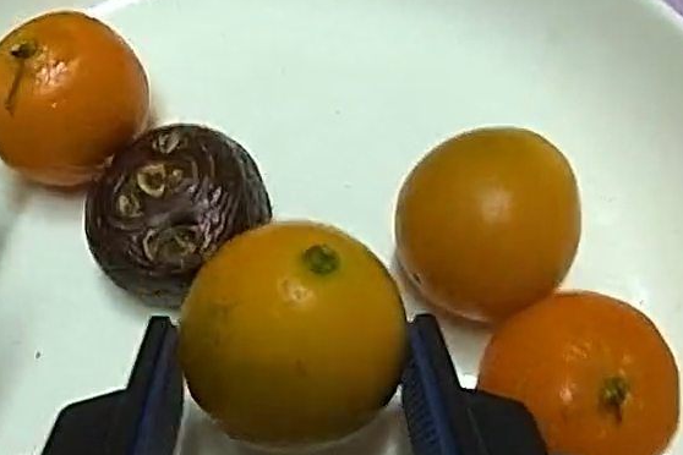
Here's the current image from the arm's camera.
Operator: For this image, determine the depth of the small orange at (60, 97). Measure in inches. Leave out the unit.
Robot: 6.1
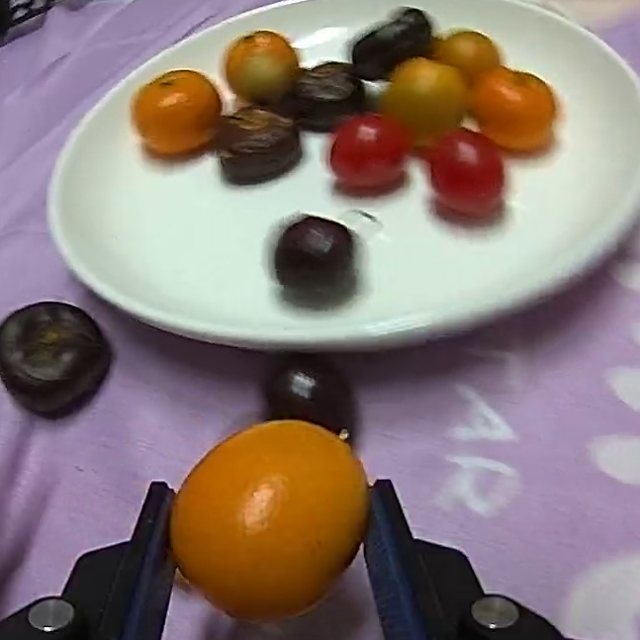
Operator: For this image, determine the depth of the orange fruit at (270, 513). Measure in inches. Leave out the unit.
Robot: 3.9
